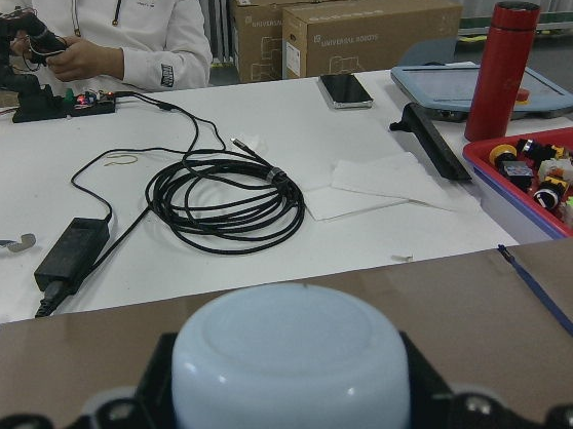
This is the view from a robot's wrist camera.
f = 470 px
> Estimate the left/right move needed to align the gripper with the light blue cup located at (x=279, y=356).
0.4 cm left
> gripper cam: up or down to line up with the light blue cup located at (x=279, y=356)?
Up
